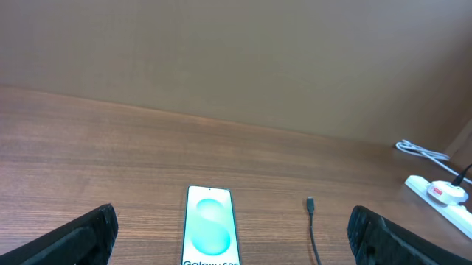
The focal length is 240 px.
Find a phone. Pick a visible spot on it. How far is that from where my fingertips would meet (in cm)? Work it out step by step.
Where the fingertips would meet: at (233, 217), depth: about 9.5 cm
Phone: at (210, 246), depth: about 28.8 cm
Forward = object depth - fingertip depth = 28.8 - 9.5 = 19.3 cm
Right of the fingertips: about -3.0 cm
Down from the fingertips: about 10.4 cm
Straight-line distance = sqrt(forward^2 + right^2 + down^2) = sqrt(19.3^2 + (-3.0)^2 + 10.4^2) = 22.1 cm
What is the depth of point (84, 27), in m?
0.49
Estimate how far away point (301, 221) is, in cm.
38.3
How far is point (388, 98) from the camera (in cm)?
72.5
